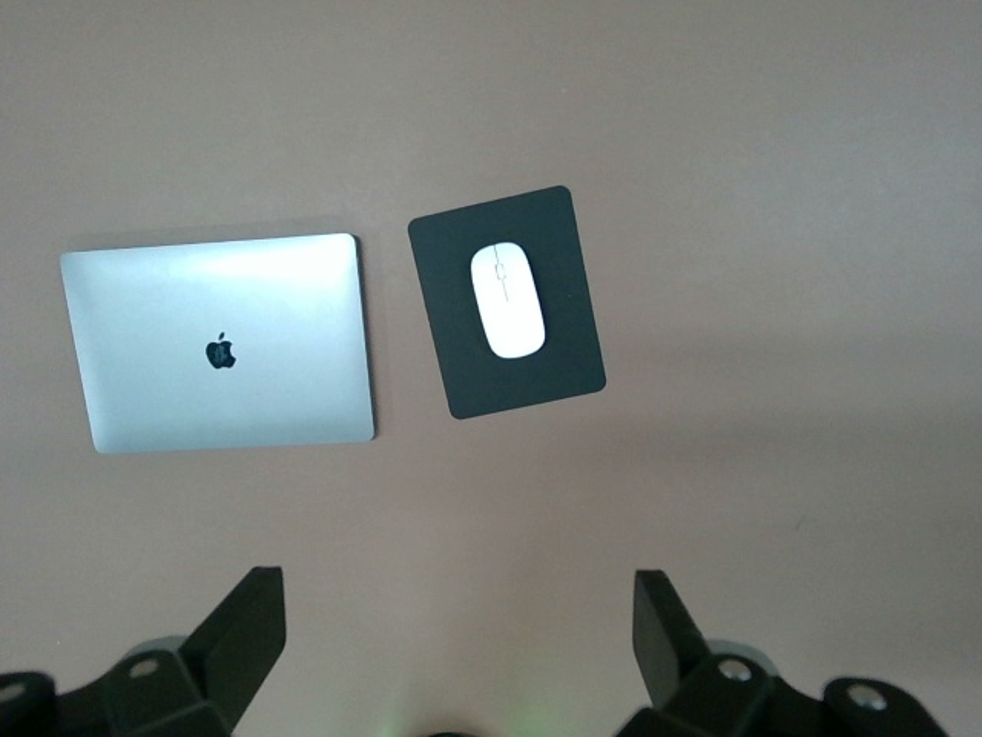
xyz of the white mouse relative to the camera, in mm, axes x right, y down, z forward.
(6, -92, 579)

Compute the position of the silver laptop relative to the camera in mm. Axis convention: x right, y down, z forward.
(-291, -31, 608)

